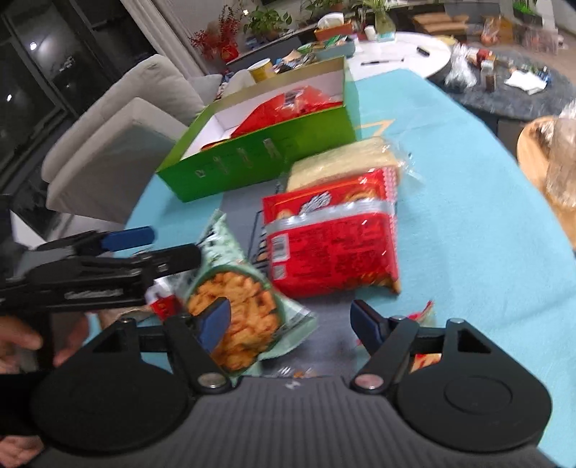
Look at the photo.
How far is the green snack bag located at <238, 306> located from the point at <417, 130>? I need it in centimeters. A rough figure will do. Number only. 28
Estimate depth: the point at <372, 140>. I need it in centimeters. A rough figure will do. Number only. 25
I wonder if the point at <350, 255> is further away from the camera than the green snack bag located at <238, 306>. Reply YES or NO. YES
What's the camera depth reading for the point at <295, 75>? I need it in centimeters. A rough figure will do. Number only. 39
depth of the point at <474, 155>
I need it in centimeters. A rough figure will do. Number only. 22
How far away from the viewer does the point at <406, 25> sit? I need it in centimeters. A rough figure will do. Number only. 155
does the point at <417, 130> exceed 10 cm in distance from the camera
Reply YES or NO. YES
How much distance separates the camera from the point at <237, 319>? I need it in centimeters. A rough figure will do. Number only. 15
